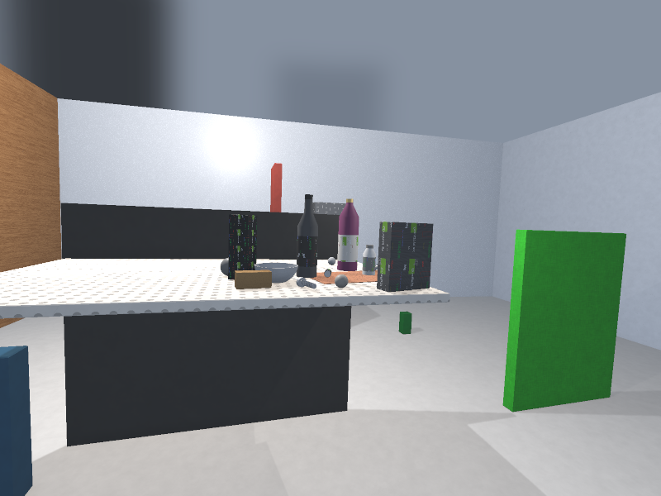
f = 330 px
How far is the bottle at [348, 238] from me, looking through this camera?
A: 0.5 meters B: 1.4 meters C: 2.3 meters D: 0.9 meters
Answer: B
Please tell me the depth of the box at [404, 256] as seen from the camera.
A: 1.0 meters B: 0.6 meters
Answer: A
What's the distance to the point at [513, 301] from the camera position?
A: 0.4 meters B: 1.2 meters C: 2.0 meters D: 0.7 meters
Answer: C
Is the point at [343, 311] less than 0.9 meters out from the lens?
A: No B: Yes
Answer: A
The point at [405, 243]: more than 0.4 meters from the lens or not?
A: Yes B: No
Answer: A
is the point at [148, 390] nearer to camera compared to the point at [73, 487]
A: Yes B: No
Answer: B
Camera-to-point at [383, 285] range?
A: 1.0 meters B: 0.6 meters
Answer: A
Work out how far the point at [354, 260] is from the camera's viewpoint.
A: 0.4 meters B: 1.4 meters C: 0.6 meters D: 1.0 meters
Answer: B
